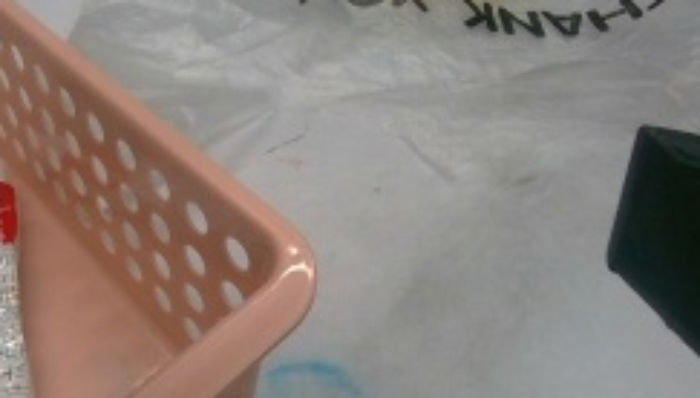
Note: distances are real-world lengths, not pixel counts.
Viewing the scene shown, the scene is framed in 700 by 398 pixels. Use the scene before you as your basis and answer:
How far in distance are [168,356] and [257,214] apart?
0.086 metres

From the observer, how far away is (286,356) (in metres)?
0.206

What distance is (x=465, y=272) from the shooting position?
243 millimetres

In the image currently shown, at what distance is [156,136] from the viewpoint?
0.487 ft

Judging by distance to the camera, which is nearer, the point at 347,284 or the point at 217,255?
the point at 217,255

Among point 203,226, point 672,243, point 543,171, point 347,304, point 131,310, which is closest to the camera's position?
point 672,243

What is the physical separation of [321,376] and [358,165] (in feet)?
0.338

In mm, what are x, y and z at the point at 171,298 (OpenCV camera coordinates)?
(-53, 30, 181)

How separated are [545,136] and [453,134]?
4.5 cm

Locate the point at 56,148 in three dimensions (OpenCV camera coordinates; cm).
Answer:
(-9.6, -1.6, 19.3)

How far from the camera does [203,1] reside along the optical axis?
350mm

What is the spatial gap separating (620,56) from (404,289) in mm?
219

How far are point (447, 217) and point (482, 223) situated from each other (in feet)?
0.046

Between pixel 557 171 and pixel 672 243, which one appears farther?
pixel 557 171

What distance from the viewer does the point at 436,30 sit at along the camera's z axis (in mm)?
359

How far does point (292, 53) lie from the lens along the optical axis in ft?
1.066

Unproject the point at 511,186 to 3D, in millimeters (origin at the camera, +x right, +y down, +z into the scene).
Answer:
(69, -6, 281)

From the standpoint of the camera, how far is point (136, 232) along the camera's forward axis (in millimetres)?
178

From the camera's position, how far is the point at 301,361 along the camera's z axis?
20.5 centimetres

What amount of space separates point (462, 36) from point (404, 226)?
151 mm

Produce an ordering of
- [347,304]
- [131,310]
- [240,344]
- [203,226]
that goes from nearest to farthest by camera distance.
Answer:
[240,344]
[203,226]
[131,310]
[347,304]

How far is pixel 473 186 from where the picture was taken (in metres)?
0.278

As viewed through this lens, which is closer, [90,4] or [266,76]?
[266,76]
